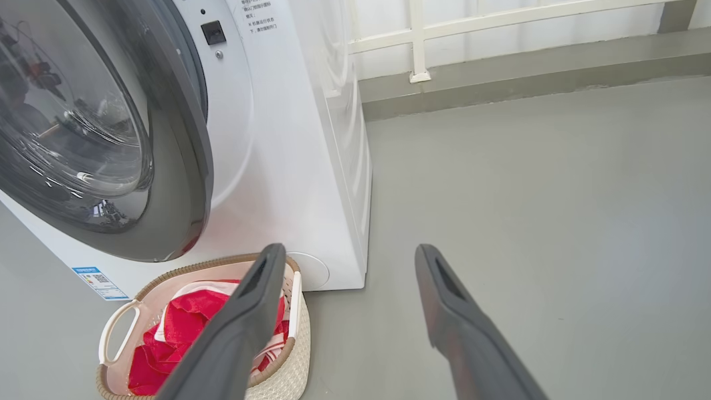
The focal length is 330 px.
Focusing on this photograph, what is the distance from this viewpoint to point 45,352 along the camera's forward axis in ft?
2.099

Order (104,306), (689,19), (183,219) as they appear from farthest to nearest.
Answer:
(689,19) > (104,306) > (183,219)

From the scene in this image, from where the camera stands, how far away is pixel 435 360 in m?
0.482

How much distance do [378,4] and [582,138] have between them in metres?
0.788

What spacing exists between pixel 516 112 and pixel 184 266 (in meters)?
1.007

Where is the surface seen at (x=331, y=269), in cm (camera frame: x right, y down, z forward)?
(-4.2, 12.1, 57.2)

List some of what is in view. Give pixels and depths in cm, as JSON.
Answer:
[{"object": "basket", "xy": [275, 387], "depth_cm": 40.2}, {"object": "white railing", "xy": [516, 17], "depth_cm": 112.2}]

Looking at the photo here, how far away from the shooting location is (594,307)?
1.645 ft

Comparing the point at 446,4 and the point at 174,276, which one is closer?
the point at 174,276

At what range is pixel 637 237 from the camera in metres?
0.585

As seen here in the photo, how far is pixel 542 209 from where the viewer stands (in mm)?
692

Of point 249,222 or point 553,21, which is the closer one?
point 249,222

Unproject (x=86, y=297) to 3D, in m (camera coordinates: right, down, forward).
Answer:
(-0.658, 0.238, 0.753)

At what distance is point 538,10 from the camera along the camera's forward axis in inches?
42.81

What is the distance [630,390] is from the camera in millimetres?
402

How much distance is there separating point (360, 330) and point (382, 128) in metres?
0.770

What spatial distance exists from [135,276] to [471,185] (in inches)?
30.07

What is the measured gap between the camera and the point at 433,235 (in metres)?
0.694
